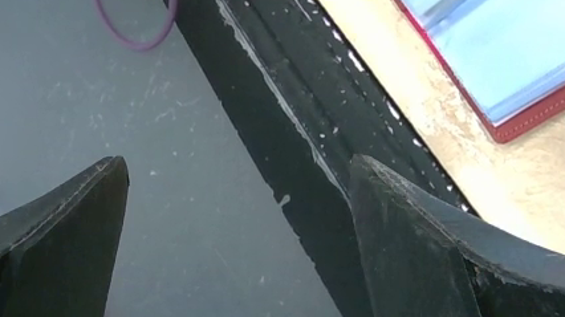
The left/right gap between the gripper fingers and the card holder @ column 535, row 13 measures 16.0 centimetres to the right.
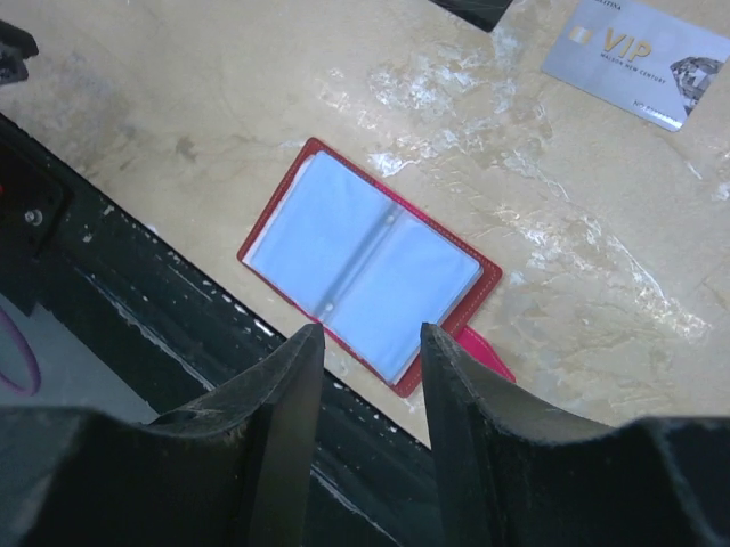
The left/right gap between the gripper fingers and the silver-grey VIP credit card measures 14.7 centimetres to the right.
